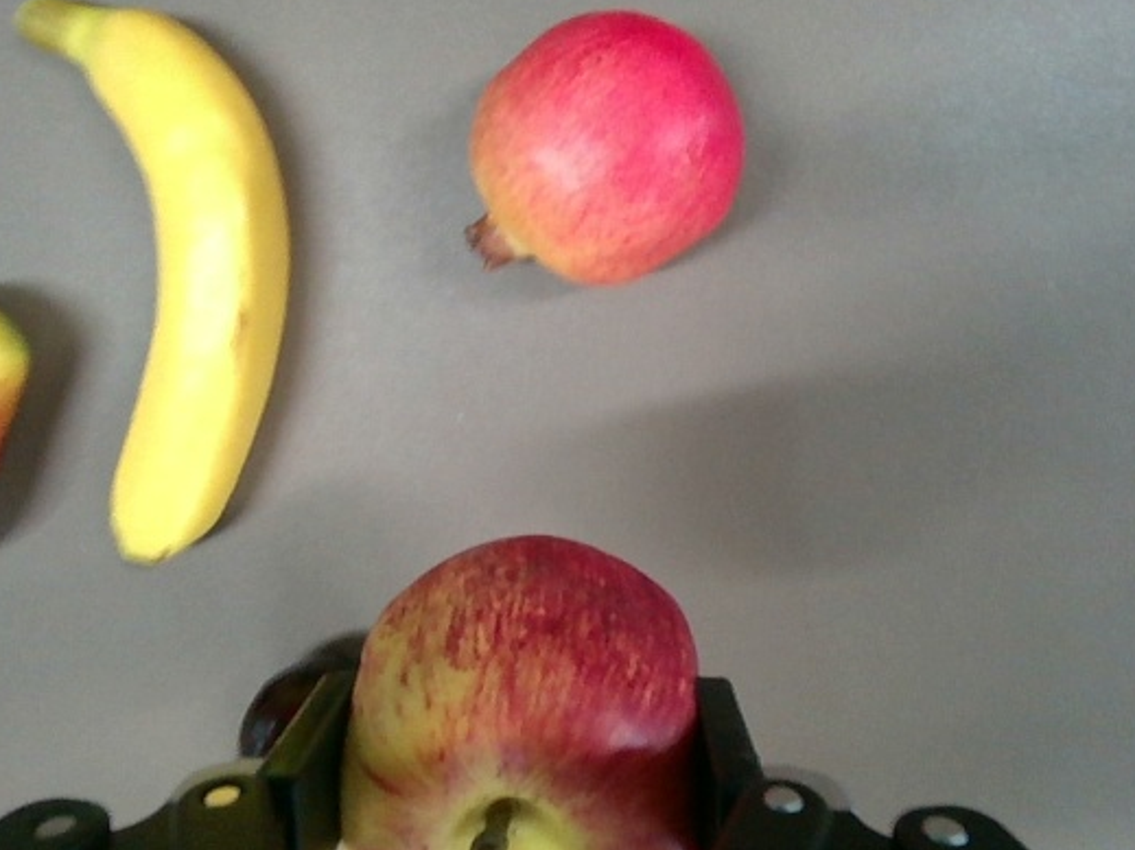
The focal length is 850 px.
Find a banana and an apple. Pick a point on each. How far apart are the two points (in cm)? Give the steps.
Banana: pixel (193, 130), depth ≈ 25.6 cm
Apple: pixel (519, 750), depth ≈ 12.7 cm
Offset in the image plane ≈ 17.6 cm
Depth offset = 25.6 − 12.7 = 12.9 cm
Total distance = √(offset in the image plane² + depth offset²) = √(17.6² + 12.9²) = 21.8 cm
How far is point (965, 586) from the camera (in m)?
0.313
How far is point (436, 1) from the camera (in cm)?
27.9
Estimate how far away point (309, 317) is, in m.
0.303
